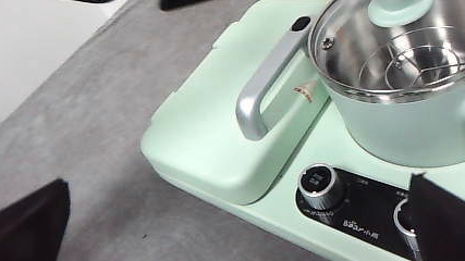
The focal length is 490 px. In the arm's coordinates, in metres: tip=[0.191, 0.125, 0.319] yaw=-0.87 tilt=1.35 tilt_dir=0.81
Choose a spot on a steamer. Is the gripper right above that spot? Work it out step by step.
Steamer: pixel (426, 111)
Where the gripper would land: below the image
Offset right in the image ≈ 0.061 m
Offset up in the image ≈ 0.178 m
Image right, in the arm's axes = (cos(yaw), sin(yaw)) = (cos(-0.87), sin(-0.87)) = (0.645, -0.764)
Image up, in the arm's axes = (-sin(yaw), cos(yaw)) = (0.764, 0.645)
Move = offset right · image right + offset up · image up = 0.061 · (0.645, -0.764) + 0.178 · (0.764, 0.645) = (0.175, 0.068) m
New position = tip + move = (0.191, 0.125) + (0.175, 0.068) = (0.366, 0.193) m
Length of the move = √(0.175² + 0.068²) = 0.188 m
Lined up (within 0.02 m)? 0.188 ≥ 0.02, so no
